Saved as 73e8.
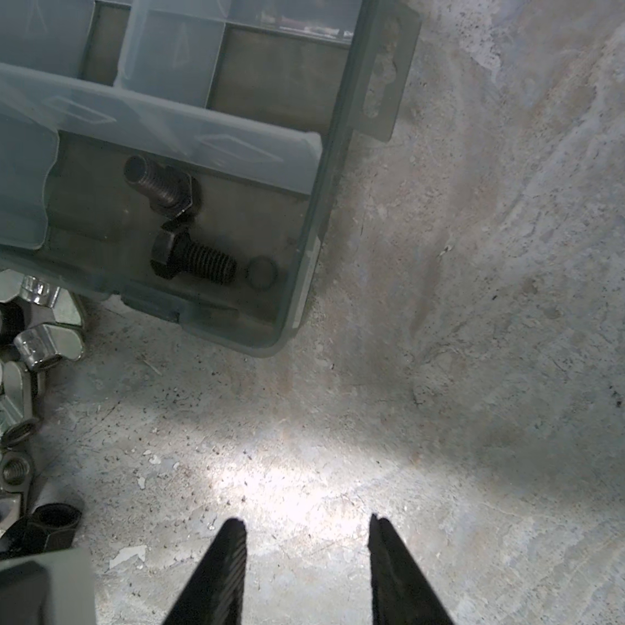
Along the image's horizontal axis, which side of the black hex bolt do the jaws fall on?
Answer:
right
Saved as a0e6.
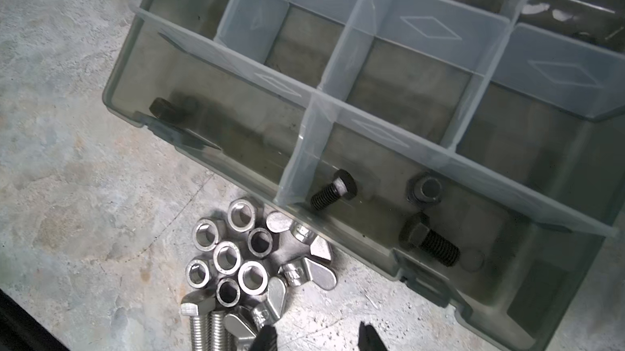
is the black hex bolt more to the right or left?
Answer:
right
